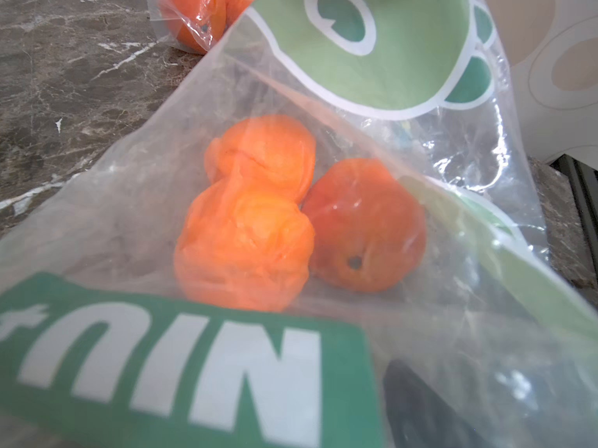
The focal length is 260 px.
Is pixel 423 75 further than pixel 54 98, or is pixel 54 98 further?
pixel 54 98

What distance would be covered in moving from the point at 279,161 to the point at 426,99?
0.089 m

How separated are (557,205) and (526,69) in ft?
0.665

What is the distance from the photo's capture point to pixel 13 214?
0.456 feet

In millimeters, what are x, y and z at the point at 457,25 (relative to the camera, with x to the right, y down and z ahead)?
(81, -97, 145)

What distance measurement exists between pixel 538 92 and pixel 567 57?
4.4cm

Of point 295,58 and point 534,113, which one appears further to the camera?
point 534,113

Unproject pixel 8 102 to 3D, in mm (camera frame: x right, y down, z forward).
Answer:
(-230, -91, 183)

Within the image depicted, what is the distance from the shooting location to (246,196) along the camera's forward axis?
0.361 feet

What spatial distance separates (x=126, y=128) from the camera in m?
0.205

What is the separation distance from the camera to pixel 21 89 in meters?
0.194

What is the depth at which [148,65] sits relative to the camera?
26.6cm

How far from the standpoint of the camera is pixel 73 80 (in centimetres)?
21.8

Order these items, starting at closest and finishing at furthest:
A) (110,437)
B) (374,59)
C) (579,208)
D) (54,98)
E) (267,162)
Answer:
1. (110,437)
2. (267,162)
3. (374,59)
4. (54,98)
5. (579,208)

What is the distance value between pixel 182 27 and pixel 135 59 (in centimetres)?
6.1

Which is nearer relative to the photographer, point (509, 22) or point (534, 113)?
point (509, 22)

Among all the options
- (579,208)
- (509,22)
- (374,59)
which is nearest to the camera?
(374,59)

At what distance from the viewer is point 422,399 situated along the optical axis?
0.251 ft

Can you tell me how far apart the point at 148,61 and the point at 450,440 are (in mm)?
358

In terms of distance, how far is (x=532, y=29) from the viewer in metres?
0.390

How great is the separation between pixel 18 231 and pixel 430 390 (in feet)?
0.811

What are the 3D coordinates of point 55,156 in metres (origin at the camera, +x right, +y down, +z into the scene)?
(-0.174, -0.045, 0.169)

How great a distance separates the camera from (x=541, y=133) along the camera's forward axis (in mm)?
445
